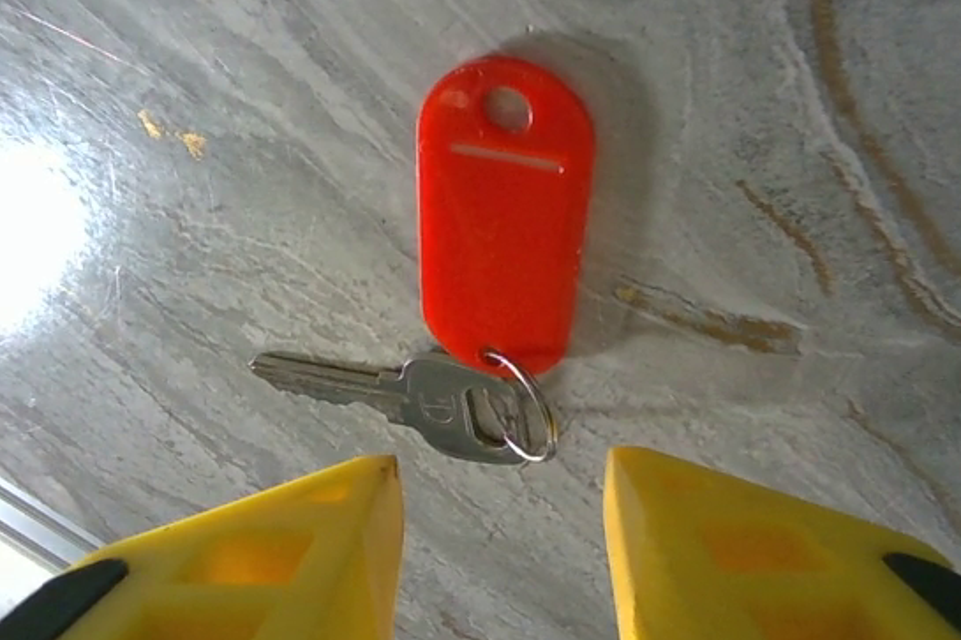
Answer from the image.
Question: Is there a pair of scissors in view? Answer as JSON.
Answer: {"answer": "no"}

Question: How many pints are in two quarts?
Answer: Four pints

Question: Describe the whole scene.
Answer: A metal key attached by a ring to a red plastic tag lies on a grey, stone-patterned surface with brown streaks. Two yellow gripper fingers reach in from the bottom of the view, open. A bright glare shows on the left side.

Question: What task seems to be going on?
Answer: The gripper seems to be getting ready to pick up a key with a red tag.

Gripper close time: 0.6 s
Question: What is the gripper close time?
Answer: The gripper close time is 0.6 s.

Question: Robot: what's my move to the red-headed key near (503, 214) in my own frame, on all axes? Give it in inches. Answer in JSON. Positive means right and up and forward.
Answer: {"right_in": 0.0, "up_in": 1.4, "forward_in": 0.4}

